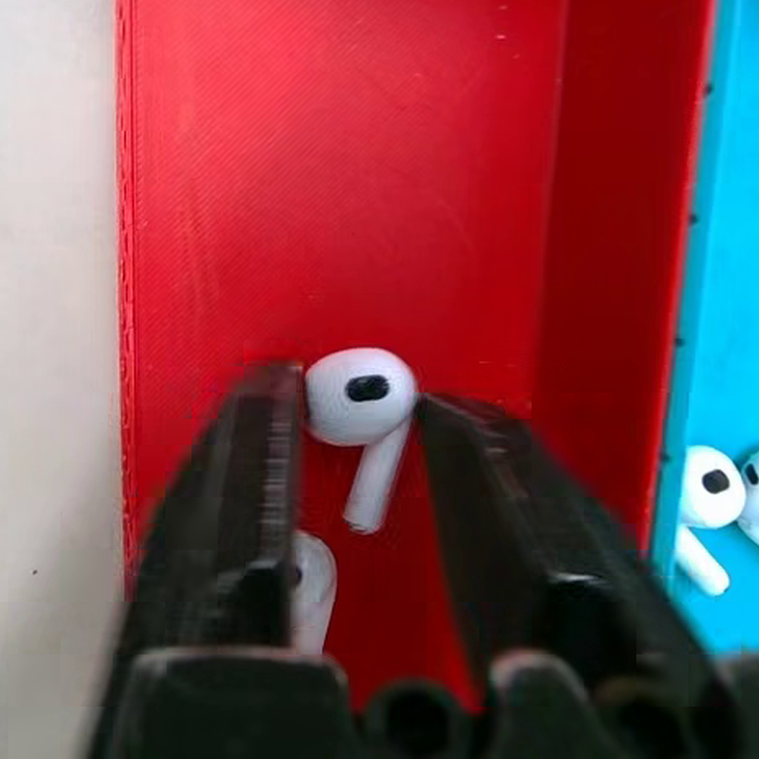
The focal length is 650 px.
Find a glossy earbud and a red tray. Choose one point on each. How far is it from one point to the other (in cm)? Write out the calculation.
Glossy earbud: pixel (712, 488), depth ≈ 13.2 cm
Red tray: pixel (432, 169), depth ≈ 11.5 cm
Offset across the image ≈ 8.6 cm
Depth offset = 13.2 - 11.5 = 1.7 cm
Distance = √(offset across the image² + depth offset²) = √(8.6² + 1.7²) = 8.8 cm
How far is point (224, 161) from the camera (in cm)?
10.9
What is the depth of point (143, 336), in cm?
11.3
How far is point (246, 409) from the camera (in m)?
0.080
